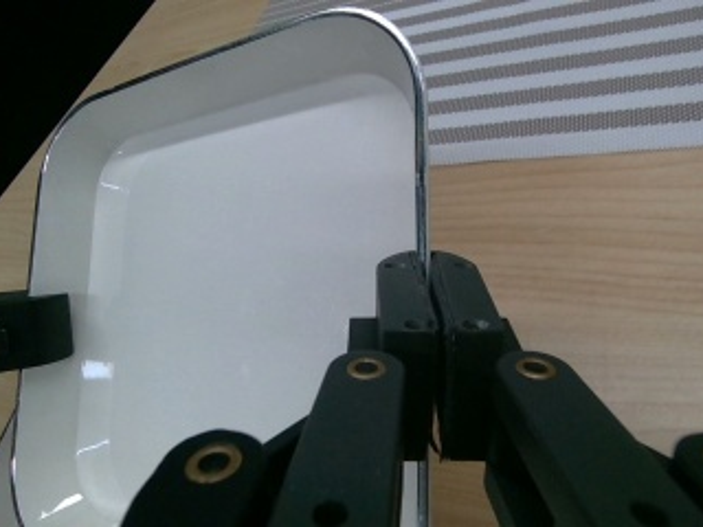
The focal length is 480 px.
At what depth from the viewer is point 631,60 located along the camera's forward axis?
0.722 ft

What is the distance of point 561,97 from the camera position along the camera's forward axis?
225mm

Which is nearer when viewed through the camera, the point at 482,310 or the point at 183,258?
the point at 482,310

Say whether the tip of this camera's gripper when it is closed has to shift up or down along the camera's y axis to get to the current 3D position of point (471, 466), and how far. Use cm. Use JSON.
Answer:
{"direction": "down", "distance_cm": 6.0}

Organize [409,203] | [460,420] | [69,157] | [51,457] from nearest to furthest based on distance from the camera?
1. [460,420]
2. [409,203]
3. [51,457]
4. [69,157]

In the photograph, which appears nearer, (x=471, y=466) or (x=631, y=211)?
(x=471, y=466)

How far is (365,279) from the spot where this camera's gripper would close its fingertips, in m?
0.03

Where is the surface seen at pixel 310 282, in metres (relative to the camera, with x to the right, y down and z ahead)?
(-0.012, 0.006, 0.149)

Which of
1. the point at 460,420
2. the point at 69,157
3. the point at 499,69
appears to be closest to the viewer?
the point at 460,420

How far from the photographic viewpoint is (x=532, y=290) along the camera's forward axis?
17.8cm

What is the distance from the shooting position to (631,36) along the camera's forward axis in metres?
0.23

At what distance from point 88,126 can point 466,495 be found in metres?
0.20

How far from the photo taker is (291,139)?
17.0cm

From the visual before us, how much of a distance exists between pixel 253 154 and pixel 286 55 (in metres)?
0.04

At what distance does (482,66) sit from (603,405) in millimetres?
241

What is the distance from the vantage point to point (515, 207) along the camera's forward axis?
20.2 centimetres

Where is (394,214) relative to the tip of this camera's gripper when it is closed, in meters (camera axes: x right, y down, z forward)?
(-0.004, -0.021, 0.025)

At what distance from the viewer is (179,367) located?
17.2 centimetres

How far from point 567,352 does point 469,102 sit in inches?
5.75

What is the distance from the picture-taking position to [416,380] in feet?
0.25

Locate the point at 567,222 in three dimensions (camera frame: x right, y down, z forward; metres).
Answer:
(0.088, -0.016, 0.188)

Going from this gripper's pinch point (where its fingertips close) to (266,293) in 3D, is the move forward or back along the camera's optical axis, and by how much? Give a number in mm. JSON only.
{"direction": "forward", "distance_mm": 48}

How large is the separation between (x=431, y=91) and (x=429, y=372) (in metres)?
0.22

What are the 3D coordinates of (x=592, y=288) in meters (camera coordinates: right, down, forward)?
(0.088, 0.009, 0.169)

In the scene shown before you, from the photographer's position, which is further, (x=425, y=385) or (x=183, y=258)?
(x=183, y=258)

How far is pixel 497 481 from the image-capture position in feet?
0.23

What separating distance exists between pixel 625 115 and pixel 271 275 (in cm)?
16.9
